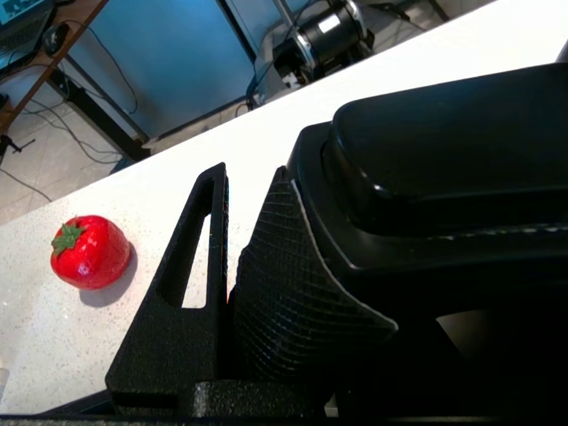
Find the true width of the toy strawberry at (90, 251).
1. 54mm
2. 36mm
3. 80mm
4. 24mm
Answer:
3
